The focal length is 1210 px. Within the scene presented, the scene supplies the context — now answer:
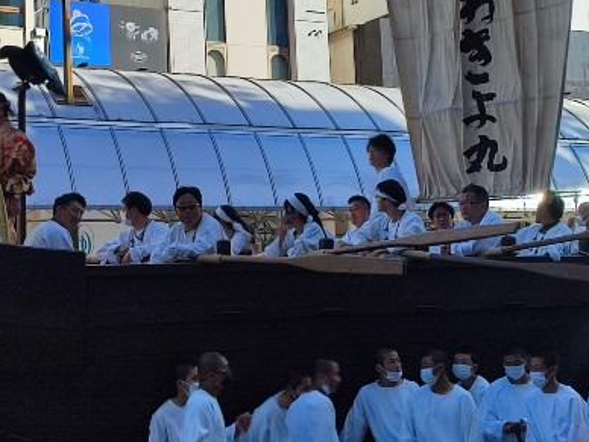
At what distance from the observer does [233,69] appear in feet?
109

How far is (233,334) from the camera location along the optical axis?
799cm

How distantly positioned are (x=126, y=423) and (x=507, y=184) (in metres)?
6.46

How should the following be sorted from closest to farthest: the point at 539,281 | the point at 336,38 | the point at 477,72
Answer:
the point at 539,281
the point at 477,72
the point at 336,38

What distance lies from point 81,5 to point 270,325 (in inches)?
922

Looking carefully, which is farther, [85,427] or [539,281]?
[539,281]

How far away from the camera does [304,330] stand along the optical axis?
27.2ft

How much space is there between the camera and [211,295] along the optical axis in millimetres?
7840

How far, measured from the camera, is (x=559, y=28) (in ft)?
41.7

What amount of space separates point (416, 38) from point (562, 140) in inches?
434

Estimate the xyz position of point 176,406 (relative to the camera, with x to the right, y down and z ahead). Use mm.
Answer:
(-720, 1128, 7477)

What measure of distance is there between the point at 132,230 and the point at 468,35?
540cm

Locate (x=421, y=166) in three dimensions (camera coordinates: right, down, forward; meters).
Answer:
(1.47, -0.63, 14.03)

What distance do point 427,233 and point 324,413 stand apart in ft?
4.90

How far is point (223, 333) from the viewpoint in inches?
313

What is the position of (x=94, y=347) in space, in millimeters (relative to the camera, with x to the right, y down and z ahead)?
(-1227, 772, 7493)

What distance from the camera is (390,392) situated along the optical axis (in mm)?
8461

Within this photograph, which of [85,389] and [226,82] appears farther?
[226,82]

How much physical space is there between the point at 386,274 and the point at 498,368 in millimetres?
1413

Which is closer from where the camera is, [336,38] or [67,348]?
[67,348]

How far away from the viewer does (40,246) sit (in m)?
7.66

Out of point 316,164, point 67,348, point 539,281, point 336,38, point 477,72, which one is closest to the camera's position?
point 67,348

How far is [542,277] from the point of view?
30.4 ft
